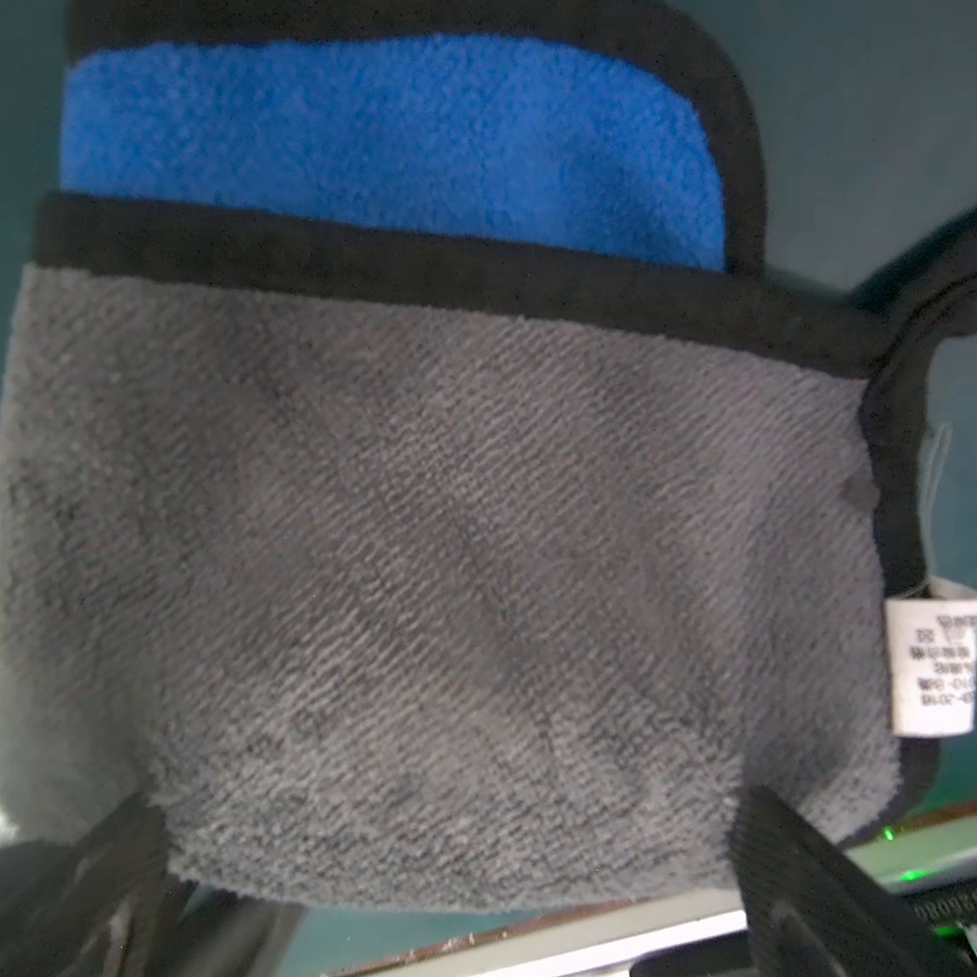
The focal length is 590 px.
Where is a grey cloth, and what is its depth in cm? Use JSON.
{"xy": [429, 562], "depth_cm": 9.7}
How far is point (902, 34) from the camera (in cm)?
9.3
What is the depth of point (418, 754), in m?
0.094
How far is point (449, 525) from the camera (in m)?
0.098
